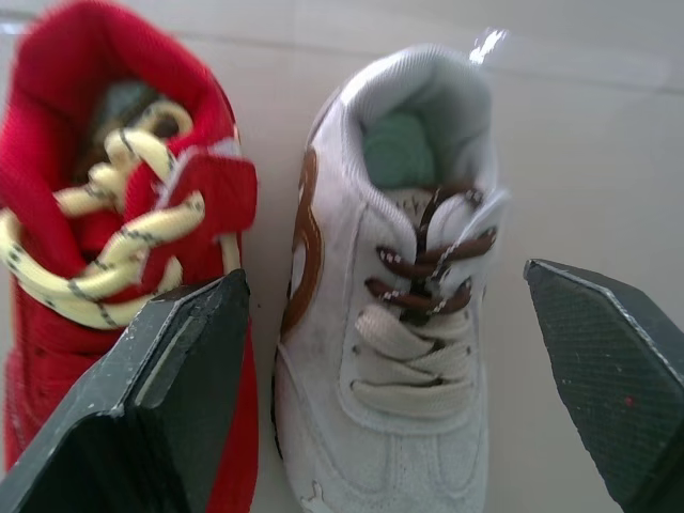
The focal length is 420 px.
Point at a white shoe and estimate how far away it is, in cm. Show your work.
Location: (381, 385)
Edge pixels: (292, 273), (483, 287)
Apparent size = √((483 - 292)² + (287 - 273)²) = 192 px
Real size ≈ 6.1 cm
Depth = focal length × real size / apparent size = 420 × 6.1 / 192 = 13.3 cm
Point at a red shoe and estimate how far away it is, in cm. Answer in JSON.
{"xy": [143, 224], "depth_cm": 9.6}
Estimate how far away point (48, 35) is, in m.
0.10
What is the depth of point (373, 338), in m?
0.12
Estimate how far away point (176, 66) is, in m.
0.11
